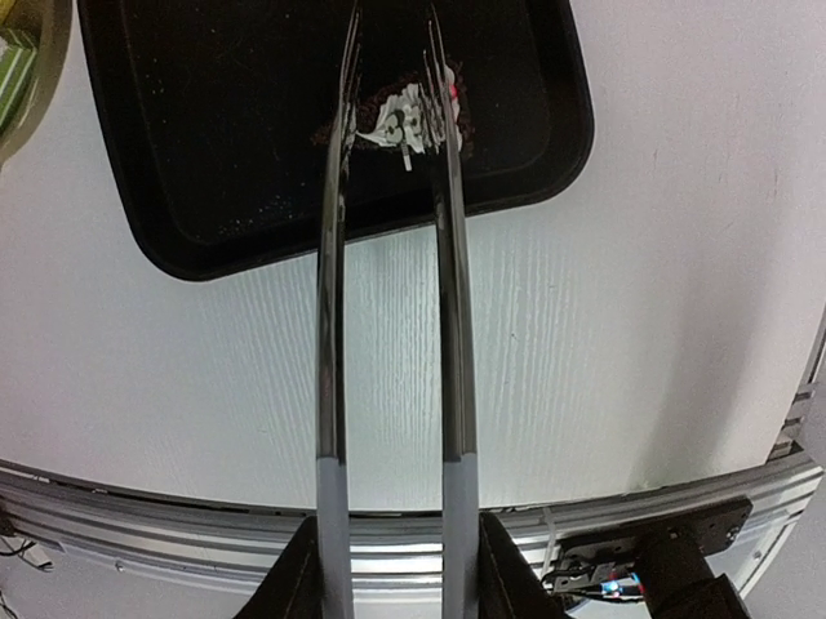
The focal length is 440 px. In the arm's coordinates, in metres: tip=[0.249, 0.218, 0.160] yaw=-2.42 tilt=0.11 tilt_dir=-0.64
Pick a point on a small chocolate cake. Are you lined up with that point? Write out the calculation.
Small chocolate cake: pixel (407, 116)
Where the gripper would land: (406, 304)
Error right in the picture: about 0.001 m
Error up in the picture: about 0.098 m
Picture right, in the arm's axes = (cos(yaw), sin(yaw)) = (cos(-2.42), sin(-2.42)) = (-0.751, -0.661)
Picture up, in the arm's axes = (-sin(yaw), cos(yaw)) = (0.661, -0.751)
Move = error right * picture right + error up * picture up = 0.001 * (-0.751, -0.661) + 0.098 * (0.661, -0.751) = (0.064, -0.074) m
New position = tip + move = (0.249, 0.218) + (0.064, -0.074) = (0.313, 0.144) m
Distance to move = sqrt(0.064^2 + (-0.074)^2) = 0.098 m
Lined up (within 0.02 m)? 0.098 >= 0.02, so no
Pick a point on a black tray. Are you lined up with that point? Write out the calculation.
Black tray: pixel (194, 129)
Where the gripper would land: (406, 304)
Error right in the picture: about -0.114 m
Error up in the picture: about 0.103 m
Picture right, in the arm's axes = (cos(yaw), sin(yaw)) = (cos(-2.42), sin(-2.42)) = (-0.751, -0.661)
Picture up, in the arm's axes = (-sin(yaw), cos(yaw)) = (0.661, -0.751)
Move = error right * picture right + error up * picture up = -0.114 * (-0.751, -0.661) + 0.103 * (0.661, -0.751) = (0.154, -0.002) m
New position = tip + move = (0.249, 0.218) + (0.154, -0.002) = (0.403, 0.216) m
Distance to move = sqrt(0.154^2 + (-0.002)^2) = 0.154 m
Lined up (within 0.02 m)? 0.154 >= 0.02, so no
